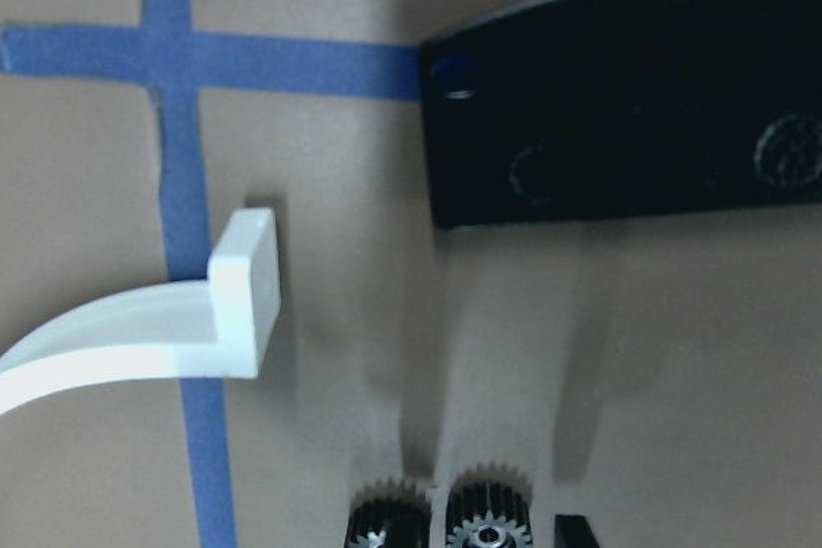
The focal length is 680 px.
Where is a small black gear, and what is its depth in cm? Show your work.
Location: (490, 538)
Endpoints: (446, 528), (529, 528)
Span in pixels = 529 − 446 = 83 px
True span ≈ 2.0 cm
Distance = focal length × true span ÷ span in pixels = 680 × 2.0 ÷ 83 = 16.4 cm
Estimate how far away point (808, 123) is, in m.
0.121
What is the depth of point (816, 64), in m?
0.117
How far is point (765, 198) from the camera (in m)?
0.127
